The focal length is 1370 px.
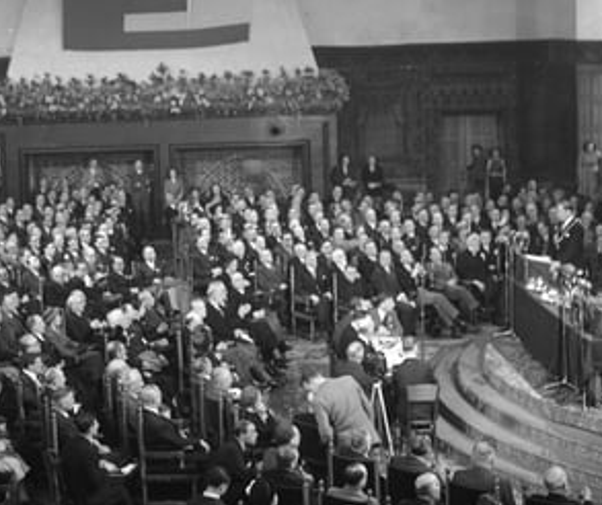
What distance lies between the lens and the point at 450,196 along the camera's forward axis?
22.6m

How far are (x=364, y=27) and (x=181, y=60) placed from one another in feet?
12.3

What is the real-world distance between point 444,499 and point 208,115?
16404 millimetres

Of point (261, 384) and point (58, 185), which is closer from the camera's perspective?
point (261, 384)

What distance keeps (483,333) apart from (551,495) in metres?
8.20

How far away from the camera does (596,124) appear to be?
82.2 feet

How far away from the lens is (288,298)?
713 inches

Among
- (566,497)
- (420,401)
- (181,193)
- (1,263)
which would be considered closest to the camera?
(566,497)

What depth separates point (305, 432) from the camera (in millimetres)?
11574

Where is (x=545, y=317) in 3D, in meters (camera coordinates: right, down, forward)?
(2.43, 0.63, 14.09)

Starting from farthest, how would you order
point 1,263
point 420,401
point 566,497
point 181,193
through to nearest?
point 181,193 → point 1,263 → point 420,401 → point 566,497

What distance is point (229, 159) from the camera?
26.0 meters

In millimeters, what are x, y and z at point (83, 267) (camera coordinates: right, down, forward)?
(-2873, 212, 18002)

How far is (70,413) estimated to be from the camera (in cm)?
1134

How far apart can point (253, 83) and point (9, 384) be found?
14.2 meters

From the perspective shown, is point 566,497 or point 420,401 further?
point 420,401

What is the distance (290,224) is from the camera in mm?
20130

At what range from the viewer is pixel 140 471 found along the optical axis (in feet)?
38.3

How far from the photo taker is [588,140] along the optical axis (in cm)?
2479

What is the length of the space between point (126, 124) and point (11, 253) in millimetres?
7389

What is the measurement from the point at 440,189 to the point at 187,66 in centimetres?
550

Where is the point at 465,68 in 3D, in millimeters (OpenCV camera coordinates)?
(3226, -3620, 27140)

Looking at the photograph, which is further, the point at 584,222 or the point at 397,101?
the point at 397,101
